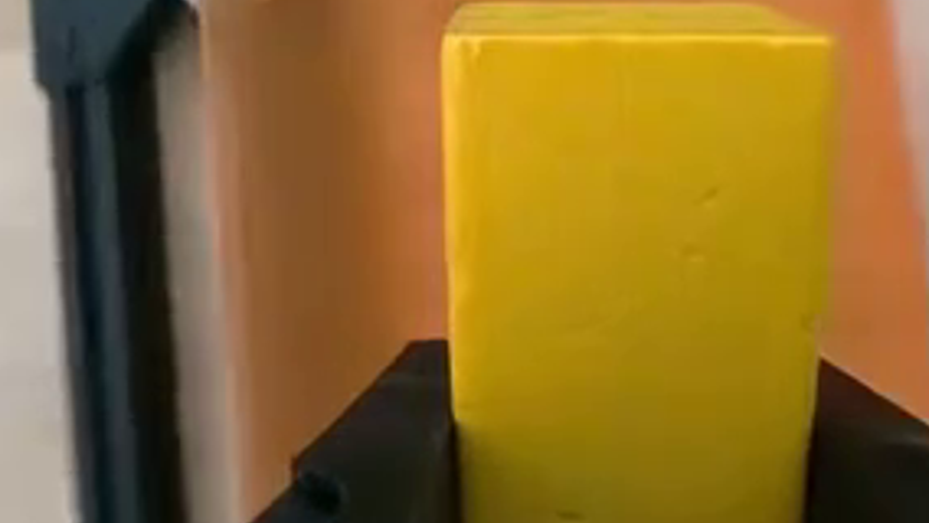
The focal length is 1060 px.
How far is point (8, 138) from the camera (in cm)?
30.7
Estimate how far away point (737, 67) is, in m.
0.08
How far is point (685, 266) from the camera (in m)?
0.08
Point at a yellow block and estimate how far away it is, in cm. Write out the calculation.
Pixel: (632, 112)
Endpoints: (453, 356), (816, 356)
Span in the image = 816 - 453 = 363 px
Actual span ≈ 2.9 cm
Depth = focal length × actual span / span in the image = 1060 × 2.9 / 363 = 8.5 cm
